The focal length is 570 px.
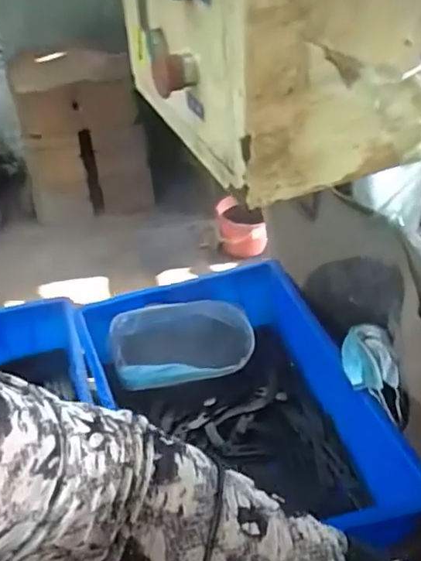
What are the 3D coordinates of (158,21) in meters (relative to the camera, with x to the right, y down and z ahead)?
(-0.048, -0.243, 0.536)

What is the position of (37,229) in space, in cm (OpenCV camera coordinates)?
(-64.2, -19.0, 214.8)

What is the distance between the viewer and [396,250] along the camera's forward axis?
575 millimetres

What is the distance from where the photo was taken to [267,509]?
0.304 m

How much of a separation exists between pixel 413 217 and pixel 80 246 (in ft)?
5.735

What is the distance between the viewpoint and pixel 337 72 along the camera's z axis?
0.431m

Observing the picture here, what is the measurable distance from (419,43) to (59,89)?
1722 mm

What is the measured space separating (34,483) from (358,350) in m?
0.503

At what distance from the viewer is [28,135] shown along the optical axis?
2.052 m

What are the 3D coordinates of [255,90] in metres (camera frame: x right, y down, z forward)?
(0.033, -0.138, 0.415)

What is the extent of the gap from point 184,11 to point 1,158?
223.4 cm

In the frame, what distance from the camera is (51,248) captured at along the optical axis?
2176mm

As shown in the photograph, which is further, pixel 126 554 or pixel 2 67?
pixel 2 67

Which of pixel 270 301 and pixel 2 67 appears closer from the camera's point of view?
pixel 270 301

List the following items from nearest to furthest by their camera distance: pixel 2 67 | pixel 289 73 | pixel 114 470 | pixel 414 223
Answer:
pixel 114 470
pixel 289 73
pixel 414 223
pixel 2 67

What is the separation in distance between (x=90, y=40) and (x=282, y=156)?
75.00 inches

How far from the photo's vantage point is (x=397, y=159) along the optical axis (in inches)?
20.24

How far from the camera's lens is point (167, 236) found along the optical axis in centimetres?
218.7

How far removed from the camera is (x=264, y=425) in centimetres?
77.2

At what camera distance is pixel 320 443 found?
76.2 centimetres

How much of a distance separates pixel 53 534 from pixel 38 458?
3.9 cm

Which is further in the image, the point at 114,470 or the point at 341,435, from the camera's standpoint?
the point at 341,435

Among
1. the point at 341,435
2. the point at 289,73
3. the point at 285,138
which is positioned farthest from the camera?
the point at 341,435
